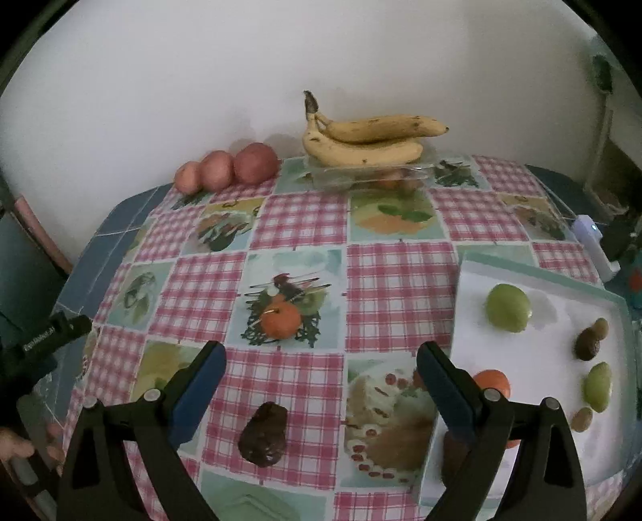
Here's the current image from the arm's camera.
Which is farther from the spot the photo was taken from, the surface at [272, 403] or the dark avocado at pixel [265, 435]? the surface at [272, 403]
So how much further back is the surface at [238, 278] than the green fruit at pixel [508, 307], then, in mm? 112 mm
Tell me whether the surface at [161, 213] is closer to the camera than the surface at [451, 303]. no
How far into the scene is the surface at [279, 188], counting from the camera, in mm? 390 mm
